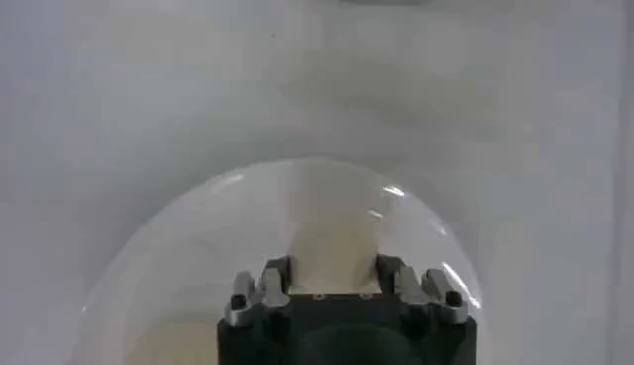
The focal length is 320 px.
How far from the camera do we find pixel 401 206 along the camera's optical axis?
0.253 meters

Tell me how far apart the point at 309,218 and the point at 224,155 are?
0.081m

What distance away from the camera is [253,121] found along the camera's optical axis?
0.251m

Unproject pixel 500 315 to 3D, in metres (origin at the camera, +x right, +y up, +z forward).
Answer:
(0.167, -0.118, 0.293)

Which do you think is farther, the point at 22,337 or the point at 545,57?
the point at 545,57

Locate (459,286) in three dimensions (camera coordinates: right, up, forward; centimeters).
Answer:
(11.7, -8.2, 26.9)

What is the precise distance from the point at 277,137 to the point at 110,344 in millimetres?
185

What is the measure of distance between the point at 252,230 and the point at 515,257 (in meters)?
0.244

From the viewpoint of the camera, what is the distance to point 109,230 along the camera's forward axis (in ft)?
0.741

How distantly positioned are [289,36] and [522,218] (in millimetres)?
267

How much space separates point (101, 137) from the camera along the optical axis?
22.7 centimetres

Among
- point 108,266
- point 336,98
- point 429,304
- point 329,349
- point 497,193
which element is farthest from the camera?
point 497,193

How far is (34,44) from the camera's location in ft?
0.721

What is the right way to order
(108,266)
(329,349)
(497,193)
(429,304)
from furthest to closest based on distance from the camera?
(497,193), (108,266), (429,304), (329,349)

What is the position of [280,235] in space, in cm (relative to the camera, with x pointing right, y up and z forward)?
(-2.9, -3.6, 24.4)

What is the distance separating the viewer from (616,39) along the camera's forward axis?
0.335 meters

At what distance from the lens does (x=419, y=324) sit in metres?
0.124

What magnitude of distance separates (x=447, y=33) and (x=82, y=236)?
338 millimetres

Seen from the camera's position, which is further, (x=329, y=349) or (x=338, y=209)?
(x=338, y=209)

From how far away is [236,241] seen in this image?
237mm

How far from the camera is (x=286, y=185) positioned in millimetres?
237

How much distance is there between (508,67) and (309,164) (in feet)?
0.730

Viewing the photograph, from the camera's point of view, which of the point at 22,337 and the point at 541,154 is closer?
the point at 22,337
